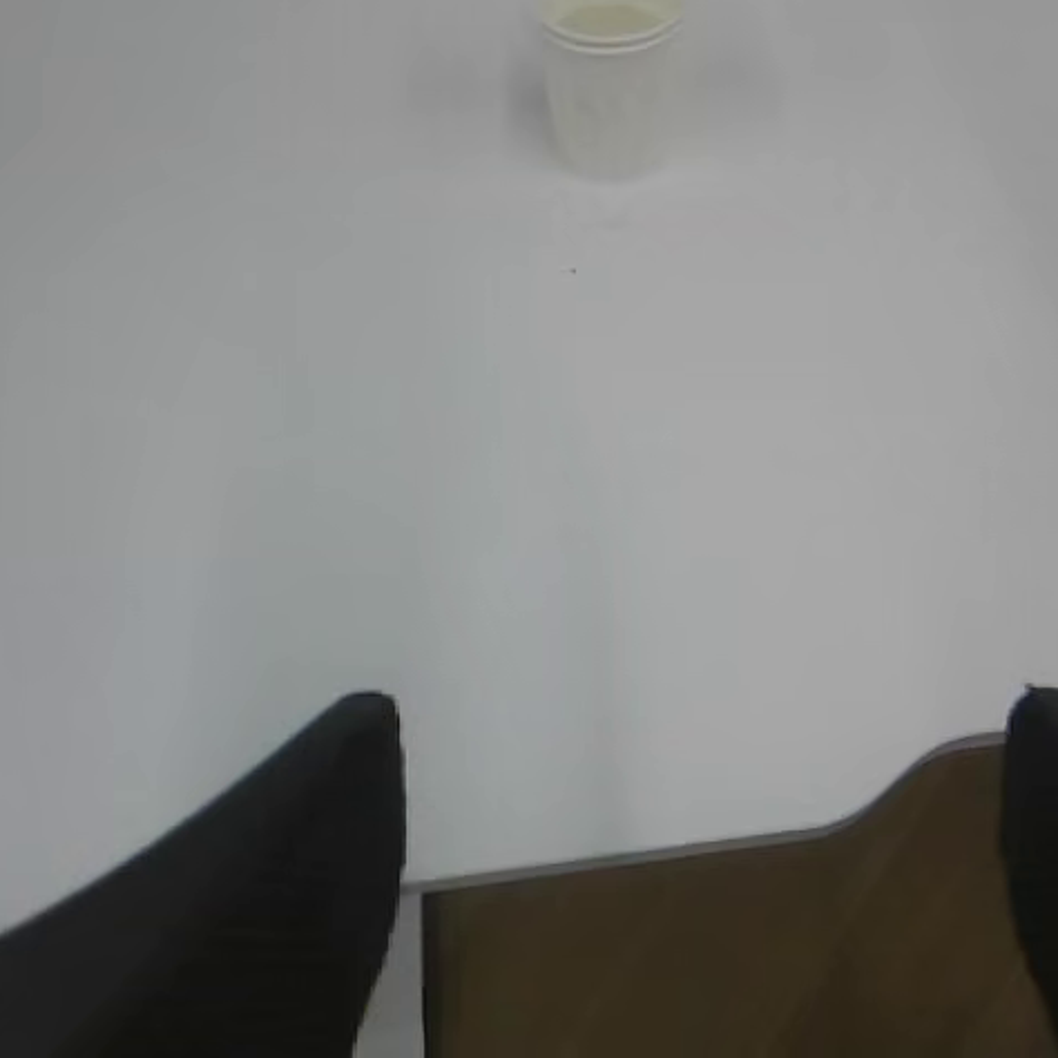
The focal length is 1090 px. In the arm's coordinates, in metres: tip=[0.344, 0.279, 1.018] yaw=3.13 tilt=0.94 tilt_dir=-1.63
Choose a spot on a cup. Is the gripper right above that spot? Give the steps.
Cup: at (610, 88)
Going straight down, the gripper lands at: (636, 1044)
Offset right in the image: about -0.024 m
Offset up in the image: about 0.366 m
Image right, in the arm's axes = (cos(yaw), sin(yaw)) = (cos(3.13), sin(3.13)) = (-1.000, 0.012)
Image up, in the arm's axes = (-sin(yaw), cos(yaw)) = (-0.012, -1.000)
Move = offset right * image right + offset up * image up = -0.024 * (-1.000, 0.012) + 0.366 * (-0.012, -1.000) = (0.020, -0.366) m
New position = tip + move = (0.344, 0.279) + (0.020, -0.366) = (0.364, -0.087) m
Length of the move = sqrt(0.020^2 + (-0.366)^2) = 0.367 m
Lined up (within 0.02 m)? 0.367 >= 0.02, so no
